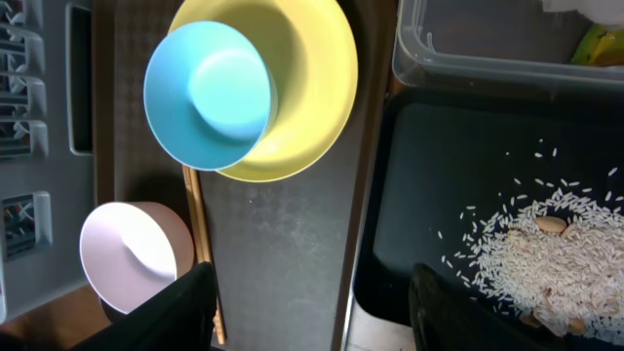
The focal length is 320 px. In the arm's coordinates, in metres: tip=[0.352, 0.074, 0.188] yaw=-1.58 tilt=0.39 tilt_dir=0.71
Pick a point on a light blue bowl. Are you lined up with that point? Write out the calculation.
Light blue bowl: at (207, 88)
Going straight down, the gripper lands at: (366, 184)
Gap right in the image ≈ -0.155 m
Gap up in the image ≈ 0.088 m
Image right, in the arm's axes = (cos(yaw), sin(yaw)) = (cos(-1.58), sin(-1.58)) = (-0.009, -1.000)
Image up, in the arm's axes = (-sin(yaw), cos(yaw)) = (1.000, -0.009)
Move = gap right * image right + gap up * image up = -0.155 * (-0.009, -1.000) + 0.088 * (1.000, -0.009) = (0.089, 0.154) m
Goal = tip + move = (0.352, 0.074) + (0.089, 0.154) = (0.441, 0.228) m
Distance to move = sqrt(0.089^2 + 0.154^2) = 0.178 m
Lined up (within 0.02 m)? 0.178 >= 0.02, so no
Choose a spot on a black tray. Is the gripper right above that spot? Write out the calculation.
Black tray: at (449, 136)
Going straight down, the gripper lands at: (366, 184)
Gap right in the image ≈ 0.067 m
Gap up in the image ≈ 0.044 m
Image right, in the arm's axes = (cos(yaw), sin(yaw)) = (cos(-1.58), sin(-1.58)) = (-0.009, -1.000)
Image up, in the arm's axes = (-sin(yaw), cos(yaw)) = (1.000, -0.009)
Move = gap right * image right + gap up * image up = 0.067 * (-0.009, -1.000) + 0.044 * (1.000, -0.009) = (0.043, -0.067) m
Goal = tip + move = (0.352, 0.074) + (0.043, -0.067) = (0.395, 0.007) m
Distance to move = sqrt(0.043^2 + (-0.067)^2) = 0.080 m
Lined up (within 0.02 m)? 0.080 >= 0.02, so no
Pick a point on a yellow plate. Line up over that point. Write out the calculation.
Yellow plate: at (297, 29)
Going straight down, the gripper lands at: (366, 184)
Gap right in the image ≈ -0.062 m
Gap up in the image ≈ 0.134 m
Image right, in the arm's axes = (cos(yaw), sin(yaw)) = (cos(-1.58), sin(-1.58)) = (-0.009, -1.000)
Image up, in the arm's axes = (-sin(yaw), cos(yaw)) = (1.000, -0.009)
Move = gap right * image right + gap up * image up = -0.062 * (-0.009, -1.000) + 0.134 * (1.000, -0.009) = (0.135, 0.061) m
Goal = tip + move = (0.352, 0.074) + (0.135, 0.061) = (0.487, 0.135) m
Distance to move = sqrt(0.135^2 + 0.061^2) = 0.148 m
Lined up to begin with (within 0.02 m)? 0.148 >= 0.02, so no
